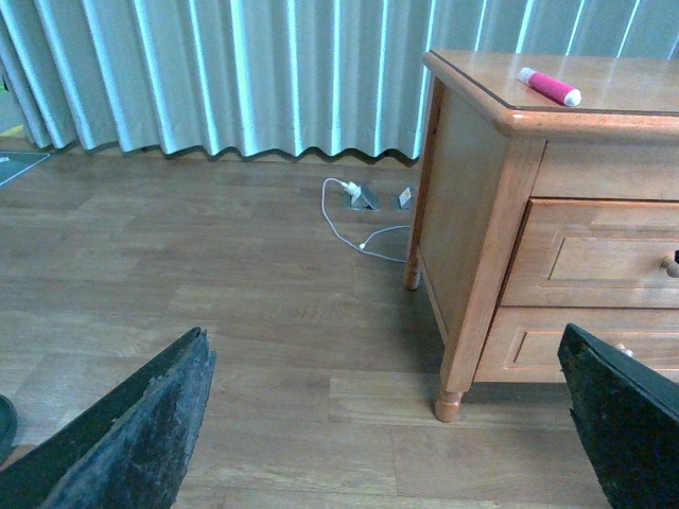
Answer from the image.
**Question:** The marker: left or right of the hand?
**Answer:** right

**Question:** Tell me the along-axis distance from the gripper's tips to the marker. (in mm) Leave out the unit.
**Answer:** 374

